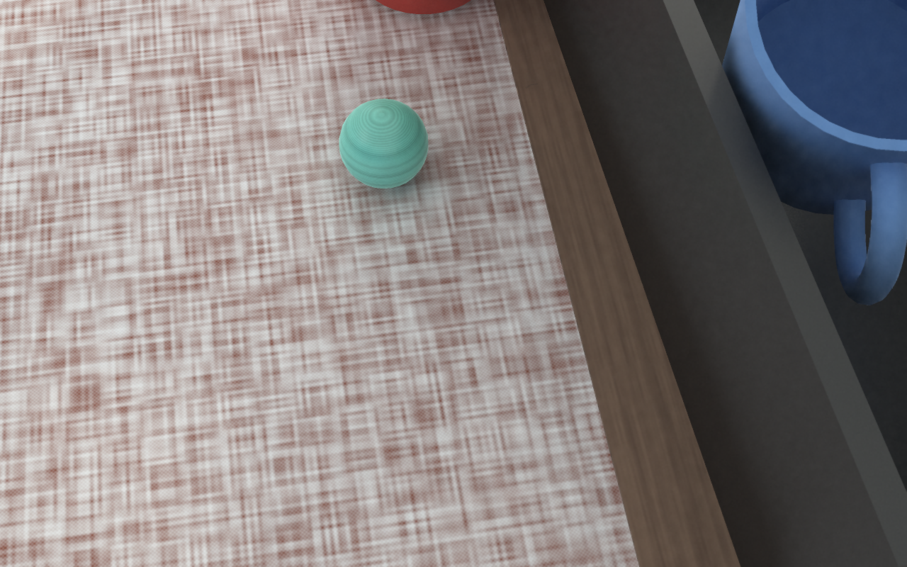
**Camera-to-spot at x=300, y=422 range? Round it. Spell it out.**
Eighteen inches

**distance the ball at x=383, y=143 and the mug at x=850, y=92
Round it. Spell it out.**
Seven inches

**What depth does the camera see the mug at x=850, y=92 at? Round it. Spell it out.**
Eighteen inches

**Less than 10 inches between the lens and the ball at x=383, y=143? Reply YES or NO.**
NO

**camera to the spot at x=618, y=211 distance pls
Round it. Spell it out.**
Twenty inches

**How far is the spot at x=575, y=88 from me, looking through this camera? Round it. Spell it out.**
Twenty-one inches

